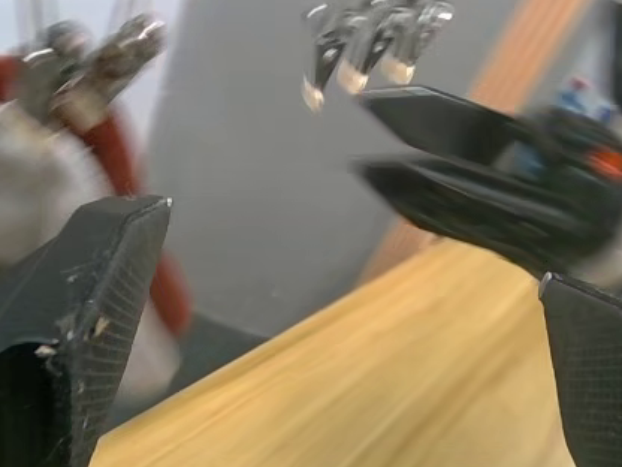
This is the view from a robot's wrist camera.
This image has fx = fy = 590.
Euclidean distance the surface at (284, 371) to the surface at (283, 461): 70 mm
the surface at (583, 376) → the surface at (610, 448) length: 12 mm
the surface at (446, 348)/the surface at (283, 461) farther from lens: the surface at (446, 348)
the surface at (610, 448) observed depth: 78 mm
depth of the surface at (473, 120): 240 mm
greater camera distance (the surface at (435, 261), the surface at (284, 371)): the surface at (435, 261)
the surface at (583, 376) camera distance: 87 mm
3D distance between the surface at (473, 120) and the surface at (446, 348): 253 mm
